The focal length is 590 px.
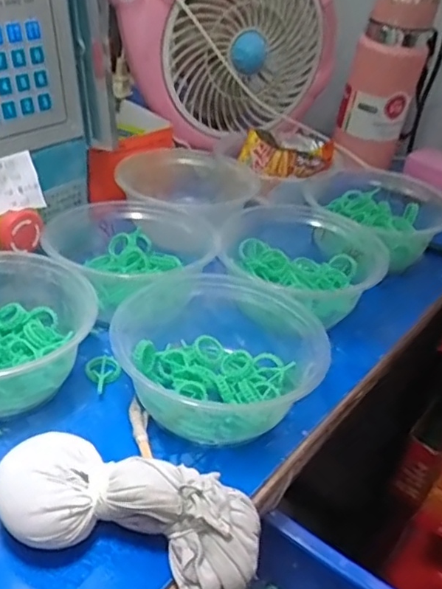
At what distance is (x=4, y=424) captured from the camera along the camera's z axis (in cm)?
36.7

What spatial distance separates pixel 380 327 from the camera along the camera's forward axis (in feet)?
1.68

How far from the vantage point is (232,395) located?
37.8cm

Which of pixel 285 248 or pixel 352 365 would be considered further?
pixel 285 248

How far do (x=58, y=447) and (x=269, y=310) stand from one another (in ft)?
0.59

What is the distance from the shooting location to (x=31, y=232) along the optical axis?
451mm

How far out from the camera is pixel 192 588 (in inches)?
11.17

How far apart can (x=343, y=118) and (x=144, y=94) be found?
238 mm

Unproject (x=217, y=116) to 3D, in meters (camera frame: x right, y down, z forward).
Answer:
(-0.006, -0.201, 0.693)

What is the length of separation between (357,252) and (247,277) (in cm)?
13.0

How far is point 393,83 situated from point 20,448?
568 mm

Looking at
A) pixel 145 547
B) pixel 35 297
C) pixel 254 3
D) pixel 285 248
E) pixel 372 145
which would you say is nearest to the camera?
pixel 145 547

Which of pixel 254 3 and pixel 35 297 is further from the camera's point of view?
pixel 254 3

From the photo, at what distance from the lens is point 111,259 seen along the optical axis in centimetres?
49.7

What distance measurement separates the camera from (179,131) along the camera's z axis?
2.234 feet

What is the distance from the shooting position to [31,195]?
1.476 feet

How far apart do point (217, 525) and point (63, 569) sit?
0.09 meters

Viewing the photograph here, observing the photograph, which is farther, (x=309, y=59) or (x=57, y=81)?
(x=309, y=59)

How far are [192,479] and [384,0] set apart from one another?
584mm

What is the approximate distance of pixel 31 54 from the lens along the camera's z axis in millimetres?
427

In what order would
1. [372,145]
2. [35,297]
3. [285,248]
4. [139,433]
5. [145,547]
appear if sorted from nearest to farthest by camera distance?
[145,547]
[139,433]
[35,297]
[285,248]
[372,145]

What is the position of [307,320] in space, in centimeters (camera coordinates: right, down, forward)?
(5.8, 1.8, 40.4)

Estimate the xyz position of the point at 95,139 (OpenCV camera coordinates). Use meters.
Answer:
(-0.110, -0.134, 0.517)
